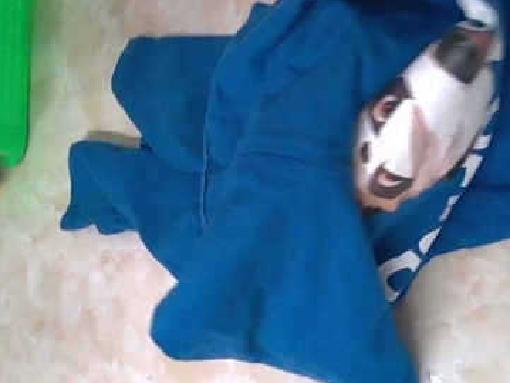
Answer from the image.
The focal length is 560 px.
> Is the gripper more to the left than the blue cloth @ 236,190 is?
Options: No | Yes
No
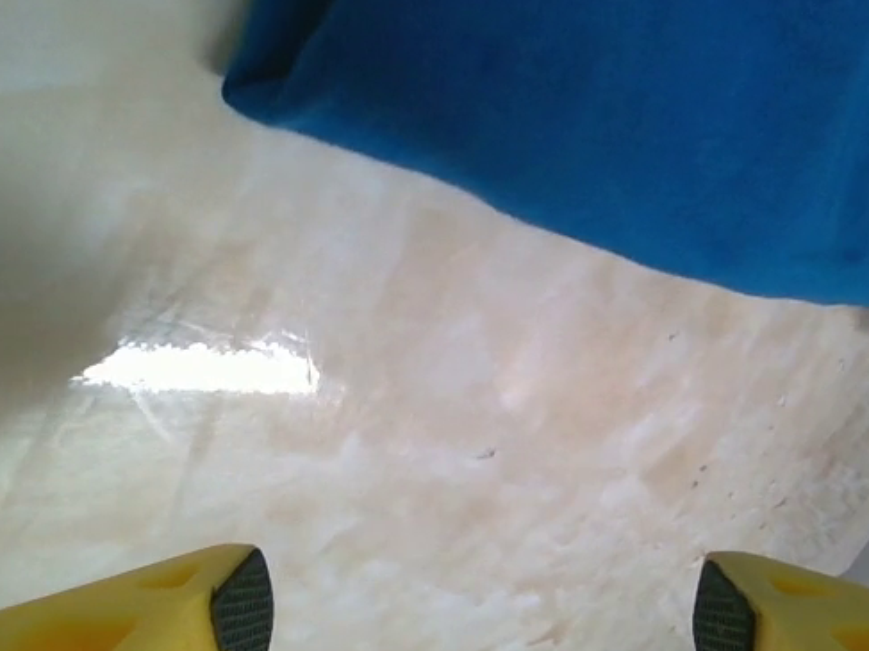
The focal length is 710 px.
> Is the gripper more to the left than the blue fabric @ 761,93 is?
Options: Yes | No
Yes
